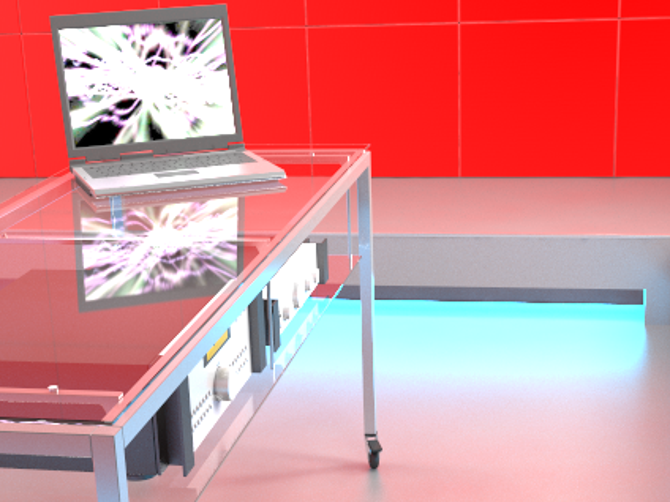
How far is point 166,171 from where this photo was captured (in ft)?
8.28

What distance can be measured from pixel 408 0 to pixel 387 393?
5.40ft

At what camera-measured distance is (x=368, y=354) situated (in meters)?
2.92

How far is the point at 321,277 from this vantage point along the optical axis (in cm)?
255

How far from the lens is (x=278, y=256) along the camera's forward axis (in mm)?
2057

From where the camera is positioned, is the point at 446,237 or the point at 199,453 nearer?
the point at 199,453

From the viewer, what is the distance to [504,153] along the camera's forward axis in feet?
15.3

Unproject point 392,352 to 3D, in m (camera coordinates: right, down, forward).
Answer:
(0.15, 0.27, 3.73)

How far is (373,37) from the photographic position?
15.2 ft

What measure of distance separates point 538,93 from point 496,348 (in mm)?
1166

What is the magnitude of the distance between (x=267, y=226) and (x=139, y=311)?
462 mm

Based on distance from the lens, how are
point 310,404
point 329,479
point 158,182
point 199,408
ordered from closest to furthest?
point 199,408, point 158,182, point 329,479, point 310,404

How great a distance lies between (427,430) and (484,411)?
7.0 inches

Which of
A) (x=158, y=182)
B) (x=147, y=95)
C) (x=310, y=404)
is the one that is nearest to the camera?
(x=158, y=182)

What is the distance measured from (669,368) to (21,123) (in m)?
2.51

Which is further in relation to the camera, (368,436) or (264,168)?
(368,436)

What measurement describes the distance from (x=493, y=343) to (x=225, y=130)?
1.33m

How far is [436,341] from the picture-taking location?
3.81 meters

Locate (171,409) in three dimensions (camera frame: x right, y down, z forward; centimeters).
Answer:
(-20, 20, 173)

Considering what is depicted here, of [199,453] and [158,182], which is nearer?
[199,453]

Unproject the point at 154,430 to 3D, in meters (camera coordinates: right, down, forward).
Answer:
(-0.22, 0.22, 1.70)

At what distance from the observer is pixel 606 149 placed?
4598mm

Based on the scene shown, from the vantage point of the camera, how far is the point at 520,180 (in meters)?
4.62
